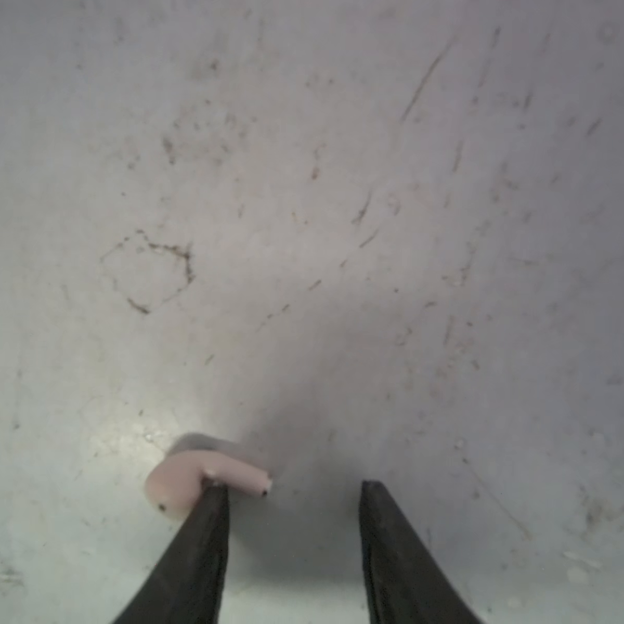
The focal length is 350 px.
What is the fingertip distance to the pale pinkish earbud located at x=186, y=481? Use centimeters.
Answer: 3.0
